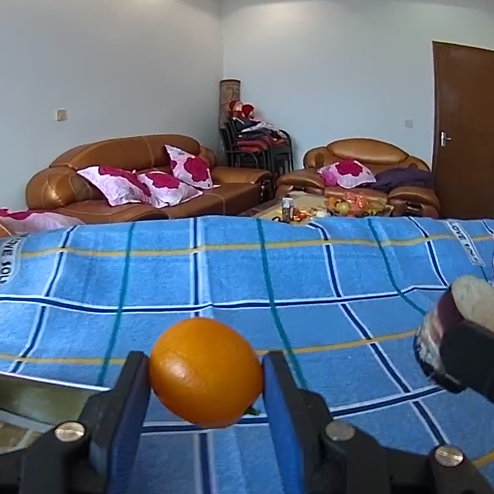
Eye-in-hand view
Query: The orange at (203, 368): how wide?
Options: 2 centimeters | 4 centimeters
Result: 4 centimeters
